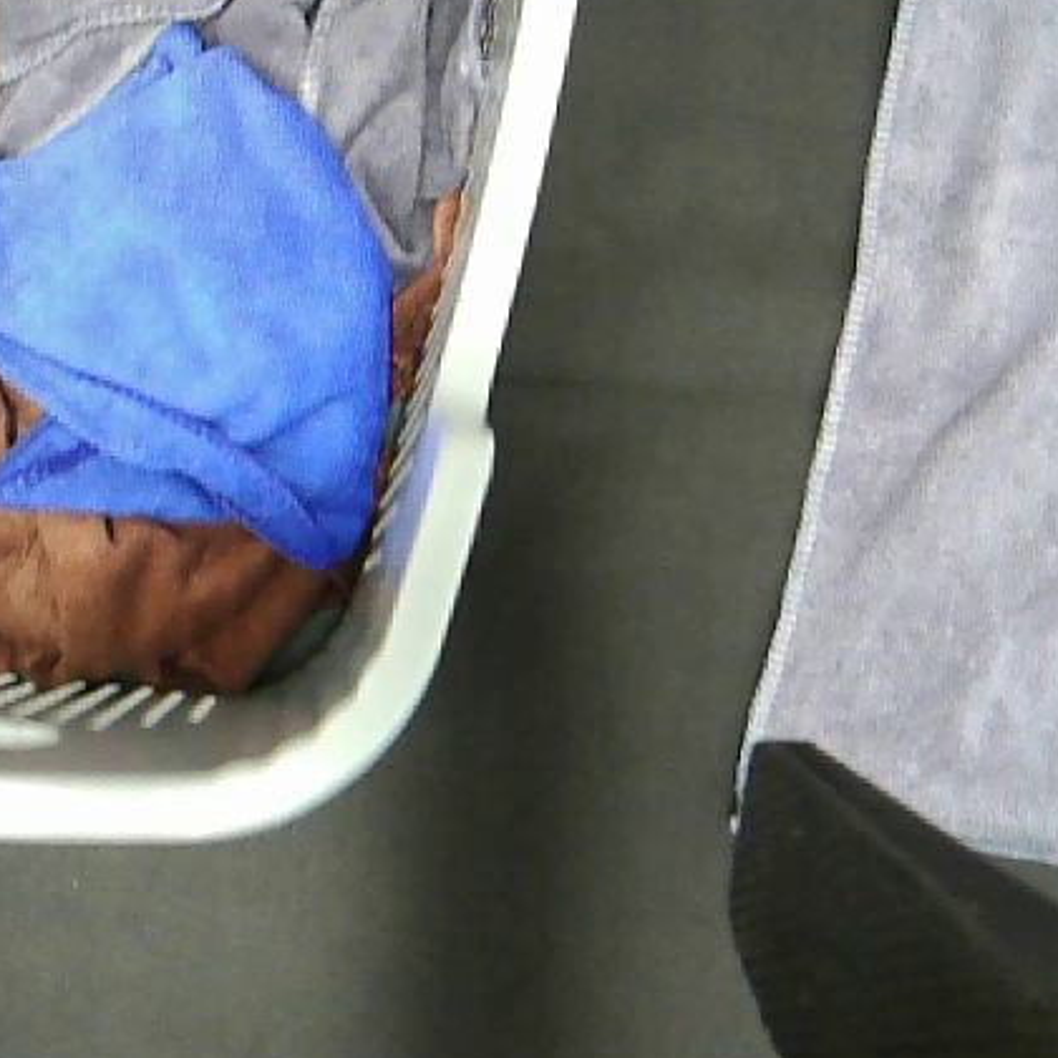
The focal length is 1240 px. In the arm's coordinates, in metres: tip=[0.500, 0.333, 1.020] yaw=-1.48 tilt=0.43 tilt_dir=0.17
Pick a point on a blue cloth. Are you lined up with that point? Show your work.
Blue cloth: pixel (164, 293)
Going straight down, the gripper lands at: (356, 733)
Offset right in the picture ≈ -0.057 m
Offset up in the picture ≈ 0.109 m
Picture right, in the arm's axes = (cos(yaw), sin(yaw)) = (cos(-1.48), sin(-1.48)) = (0.091, -0.996)
Picture up, in the arm's axes = (-sin(yaw), cos(yaw)) = (0.996, 0.091)
Move = offset right × picture right + offset up × picture up = -0.057 × (0.091, -0.996) + 0.109 × (0.996, 0.091) = (0.103, 0.067) m
New position = tip + move = (0.500, 0.333) + (0.103, 0.067) = (0.603, 0.400) m
Length of the move = √(0.103² + 0.067²) = 0.123 m
Lined up (within 0.02 m)? 0.123 ≥ 0.02, so no
